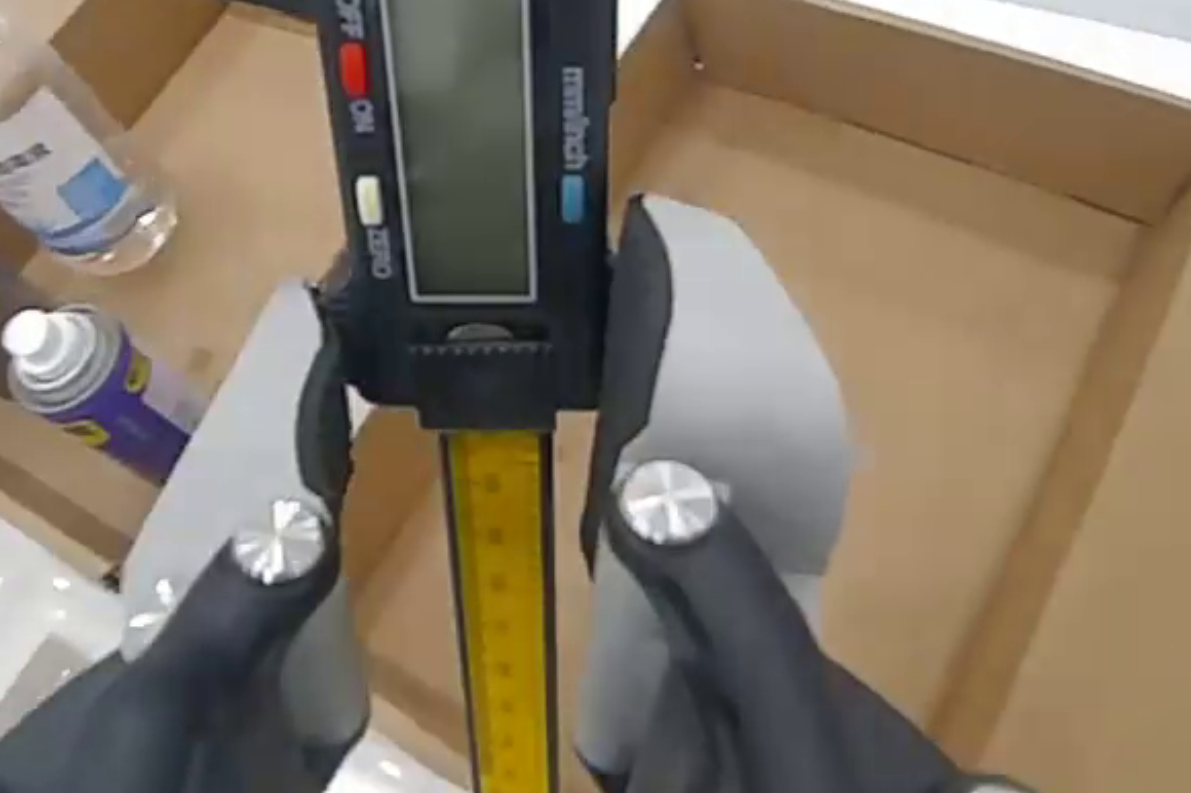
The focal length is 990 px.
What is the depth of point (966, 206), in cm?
40.4
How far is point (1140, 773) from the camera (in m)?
0.254
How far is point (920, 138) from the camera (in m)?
0.416
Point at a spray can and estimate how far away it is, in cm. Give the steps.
Location: (74, 366)
Edges: (69, 431), (127, 331)
Size in the image = sqrt((127 - 69)**2 + (431 - 331)**2) = 116 px
Real size ~ 4.1 cm
Depth = focal length * real size / size in the image = 990 * 4.1 / 116 = 35.0 cm
